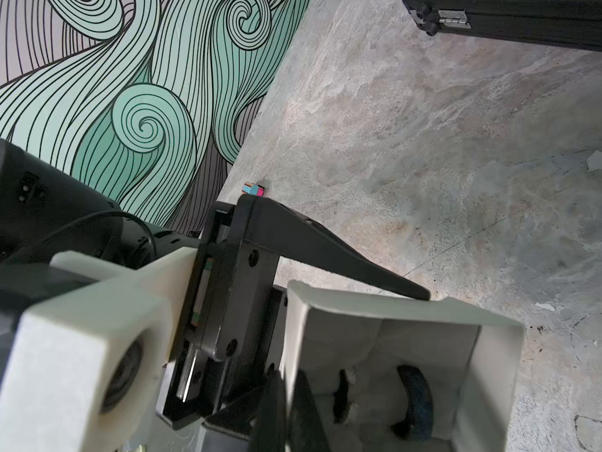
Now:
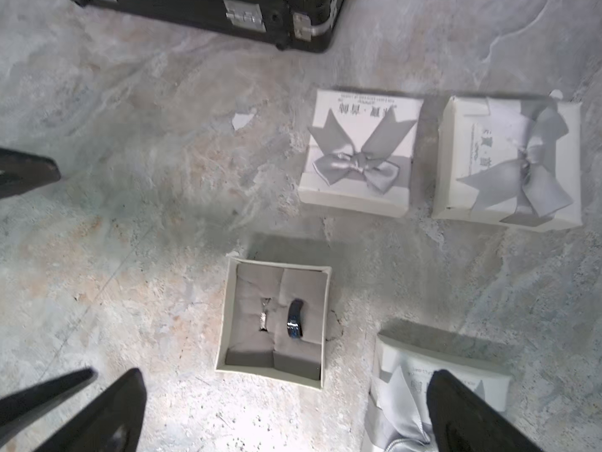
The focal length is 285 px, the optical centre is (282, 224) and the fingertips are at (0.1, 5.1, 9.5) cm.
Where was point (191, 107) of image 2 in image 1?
[530, 136]
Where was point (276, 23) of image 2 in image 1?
out of view
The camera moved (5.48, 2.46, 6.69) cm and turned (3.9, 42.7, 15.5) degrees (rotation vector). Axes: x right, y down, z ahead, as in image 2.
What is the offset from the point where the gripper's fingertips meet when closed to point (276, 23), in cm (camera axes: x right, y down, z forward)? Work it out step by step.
Same point in image 1: out of view, so can't triangulate
Depth ≈ 22.9 cm
Right of the camera ≈ -0.5 cm
Down from the camera ≈ -15.1 cm
From the fingertips = (right, down, depth) - fingertips = (-0.5, -15.1, 22.9) - (0.1, 5.1, 9.5) = (-0.6, -20.2, 13.4) cm
Between the fingers? no
